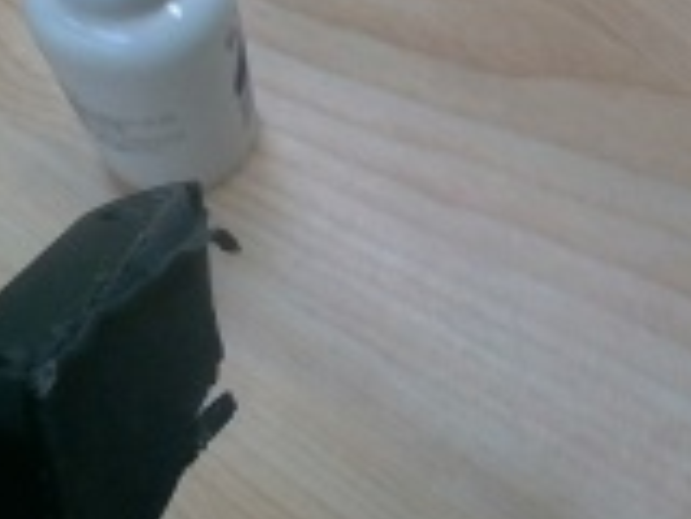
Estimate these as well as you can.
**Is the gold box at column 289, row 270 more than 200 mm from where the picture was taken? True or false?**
I can't see the gold box here.

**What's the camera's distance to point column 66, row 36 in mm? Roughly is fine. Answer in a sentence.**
The distance from the camera to point column 66, row 36 is 137 mm.

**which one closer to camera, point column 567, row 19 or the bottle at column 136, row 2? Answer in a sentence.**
In the depth comparison of point column 567, row 19 and the bottle at column 136, row 2, the closer one is the bottle at column 136, row 2.

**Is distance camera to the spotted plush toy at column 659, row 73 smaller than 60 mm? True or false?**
I can't answer that: there isn't a spotted plush toy in the photo.

